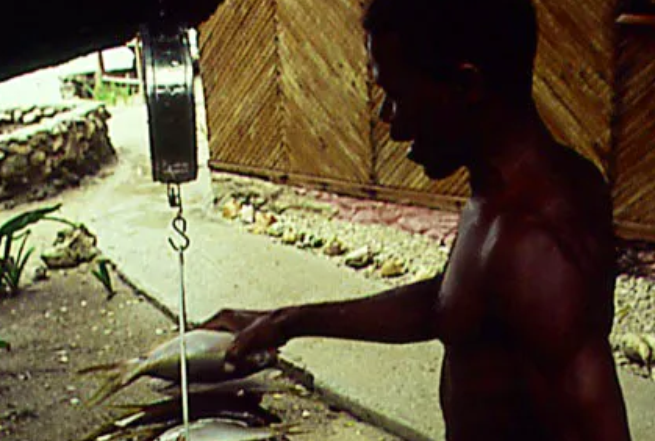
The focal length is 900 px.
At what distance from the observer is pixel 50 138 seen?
415 inches

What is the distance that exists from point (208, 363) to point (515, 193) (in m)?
0.74

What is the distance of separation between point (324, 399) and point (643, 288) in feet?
8.31

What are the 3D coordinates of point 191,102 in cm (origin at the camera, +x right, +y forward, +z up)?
(-30, 201, 26)

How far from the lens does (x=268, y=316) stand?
1.91 metres

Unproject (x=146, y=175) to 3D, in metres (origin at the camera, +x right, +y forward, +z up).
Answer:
(-2.14, 10.87, 0.52)

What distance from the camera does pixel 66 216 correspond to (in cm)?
952

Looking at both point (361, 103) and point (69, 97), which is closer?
point (361, 103)

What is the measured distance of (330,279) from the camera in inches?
261

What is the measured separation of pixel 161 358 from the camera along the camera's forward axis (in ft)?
6.00

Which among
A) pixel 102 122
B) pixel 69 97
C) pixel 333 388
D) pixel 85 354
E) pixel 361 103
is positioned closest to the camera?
pixel 333 388

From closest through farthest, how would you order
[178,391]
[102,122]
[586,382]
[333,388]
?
1. [586,382]
2. [178,391]
3. [333,388]
4. [102,122]

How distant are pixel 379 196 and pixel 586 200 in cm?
670

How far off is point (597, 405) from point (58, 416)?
418cm

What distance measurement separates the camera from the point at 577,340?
4.42 ft

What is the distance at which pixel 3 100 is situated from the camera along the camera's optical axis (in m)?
13.1

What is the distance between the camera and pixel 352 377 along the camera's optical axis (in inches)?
196

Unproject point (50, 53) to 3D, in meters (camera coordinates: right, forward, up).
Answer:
(-0.52, 1.74, 0.31)

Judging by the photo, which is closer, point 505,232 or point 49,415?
point 505,232

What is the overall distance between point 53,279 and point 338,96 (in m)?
2.99

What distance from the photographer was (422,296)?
1902mm

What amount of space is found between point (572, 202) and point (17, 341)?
527 centimetres

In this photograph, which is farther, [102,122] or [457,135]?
[102,122]
